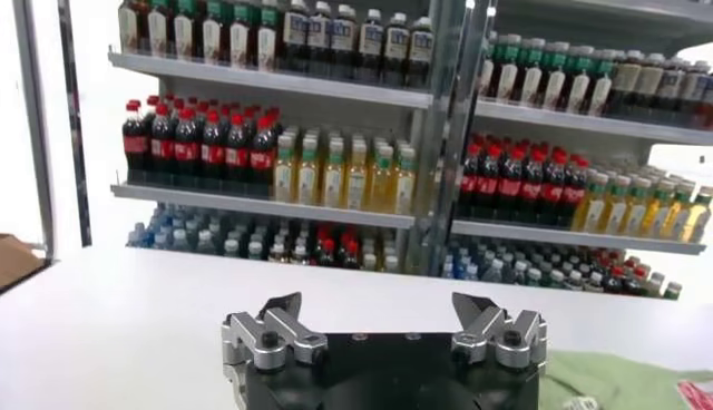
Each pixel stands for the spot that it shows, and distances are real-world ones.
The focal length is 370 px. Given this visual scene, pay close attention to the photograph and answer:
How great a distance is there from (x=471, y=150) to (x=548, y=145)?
461mm

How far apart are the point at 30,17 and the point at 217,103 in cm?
96.3

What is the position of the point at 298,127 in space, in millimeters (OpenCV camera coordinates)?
(-205, -267, 1212)

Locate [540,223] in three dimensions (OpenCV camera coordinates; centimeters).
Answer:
(58.9, 4.8, 118.5)

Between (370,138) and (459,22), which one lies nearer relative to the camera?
(459,22)

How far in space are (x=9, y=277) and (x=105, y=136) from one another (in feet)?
2.51

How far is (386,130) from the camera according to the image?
1.37m

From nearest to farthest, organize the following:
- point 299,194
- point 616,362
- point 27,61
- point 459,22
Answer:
point 616,362 → point 459,22 → point 299,194 → point 27,61

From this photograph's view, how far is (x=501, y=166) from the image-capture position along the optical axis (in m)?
1.15

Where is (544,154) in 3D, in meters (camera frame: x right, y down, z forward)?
(0.594, -0.174, 1.172)

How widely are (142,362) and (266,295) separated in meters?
0.17

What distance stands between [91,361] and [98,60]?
5.229 ft

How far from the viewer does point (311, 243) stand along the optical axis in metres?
1.24

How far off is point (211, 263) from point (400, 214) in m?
0.68

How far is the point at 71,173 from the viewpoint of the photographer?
65.57 inches

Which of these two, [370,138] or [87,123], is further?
[87,123]

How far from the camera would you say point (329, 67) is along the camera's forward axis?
1034 millimetres

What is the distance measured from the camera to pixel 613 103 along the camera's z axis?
1.12m

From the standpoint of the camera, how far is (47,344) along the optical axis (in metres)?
0.36

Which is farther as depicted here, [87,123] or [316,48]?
[87,123]

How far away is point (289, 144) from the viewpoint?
1.06 metres

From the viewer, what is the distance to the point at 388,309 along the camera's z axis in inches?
19.90

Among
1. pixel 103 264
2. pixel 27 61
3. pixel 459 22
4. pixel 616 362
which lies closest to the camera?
pixel 616 362
